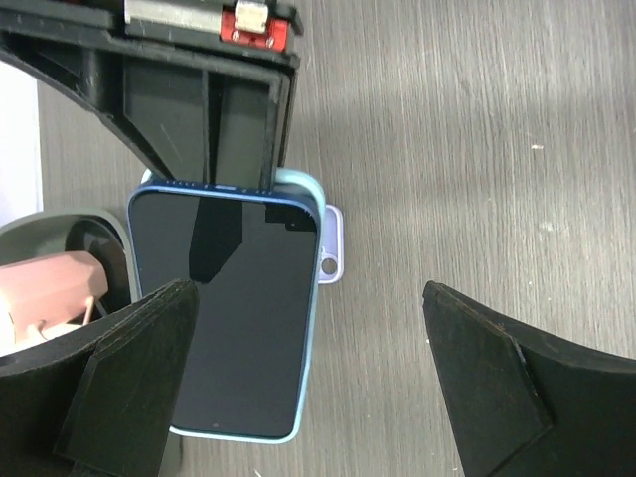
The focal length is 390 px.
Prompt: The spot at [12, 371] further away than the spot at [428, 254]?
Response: no

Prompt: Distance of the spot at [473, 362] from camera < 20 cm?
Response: yes

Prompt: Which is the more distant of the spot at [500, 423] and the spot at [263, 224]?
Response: spot at [263, 224]

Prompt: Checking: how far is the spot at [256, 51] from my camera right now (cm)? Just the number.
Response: 11.4

